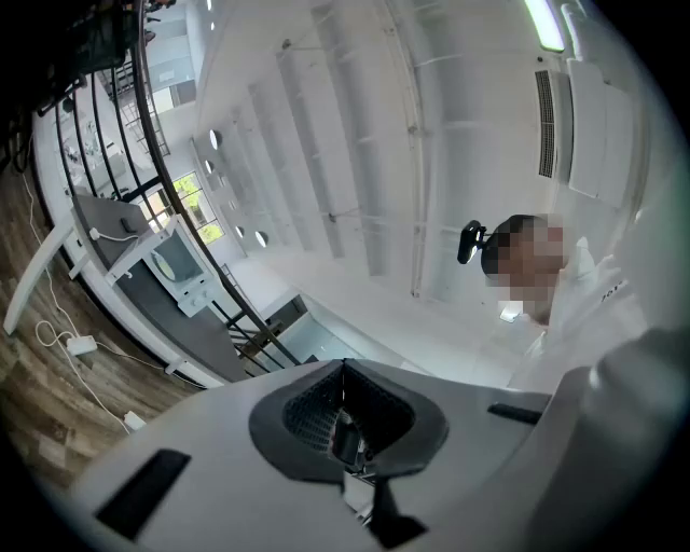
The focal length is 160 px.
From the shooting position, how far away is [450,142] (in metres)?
1.442

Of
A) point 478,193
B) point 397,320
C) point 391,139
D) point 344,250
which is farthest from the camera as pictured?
point 344,250

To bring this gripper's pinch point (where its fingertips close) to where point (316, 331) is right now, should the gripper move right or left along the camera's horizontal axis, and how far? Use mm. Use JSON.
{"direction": "left", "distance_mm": 996}

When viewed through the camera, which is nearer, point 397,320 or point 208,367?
point 208,367

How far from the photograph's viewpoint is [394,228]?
2868 mm

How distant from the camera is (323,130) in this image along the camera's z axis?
263.4cm

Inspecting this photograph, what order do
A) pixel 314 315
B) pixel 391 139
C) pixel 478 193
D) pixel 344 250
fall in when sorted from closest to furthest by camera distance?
pixel 478 193 → pixel 391 139 → pixel 344 250 → pixel 314 315

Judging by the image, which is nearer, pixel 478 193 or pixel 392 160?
pixel 478 193

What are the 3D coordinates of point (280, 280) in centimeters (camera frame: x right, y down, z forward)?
(-212.8, 4.0, 526.3)

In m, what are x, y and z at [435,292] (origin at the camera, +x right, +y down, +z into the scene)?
(1.724, 0.249, 2.869)

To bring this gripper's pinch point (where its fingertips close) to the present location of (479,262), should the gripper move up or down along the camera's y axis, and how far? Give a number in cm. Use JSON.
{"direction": "up", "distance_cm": 30.8}

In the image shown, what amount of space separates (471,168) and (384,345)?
116.90 inches

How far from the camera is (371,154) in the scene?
91.70 inches

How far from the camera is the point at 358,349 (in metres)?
4.827

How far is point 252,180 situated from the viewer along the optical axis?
500.2 centimetres

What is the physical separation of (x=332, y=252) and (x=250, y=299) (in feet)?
10.115

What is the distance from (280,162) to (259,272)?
3985 mm

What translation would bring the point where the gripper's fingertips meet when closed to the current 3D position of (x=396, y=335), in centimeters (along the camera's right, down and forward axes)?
(93.5, 97.2, 270.3)

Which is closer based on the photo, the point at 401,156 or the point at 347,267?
the point at 401,156

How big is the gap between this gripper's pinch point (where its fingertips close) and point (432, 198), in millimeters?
2481

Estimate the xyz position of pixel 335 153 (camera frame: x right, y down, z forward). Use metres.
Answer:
(-0.173, -2.562, 2.826)

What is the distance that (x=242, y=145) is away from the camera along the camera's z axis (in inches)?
160.04

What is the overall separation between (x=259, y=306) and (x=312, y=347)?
2160mm

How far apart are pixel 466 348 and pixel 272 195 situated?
6566 mm

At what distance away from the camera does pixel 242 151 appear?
4257 mm

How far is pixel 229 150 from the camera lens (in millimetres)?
4493

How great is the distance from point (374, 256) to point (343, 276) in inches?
43.95
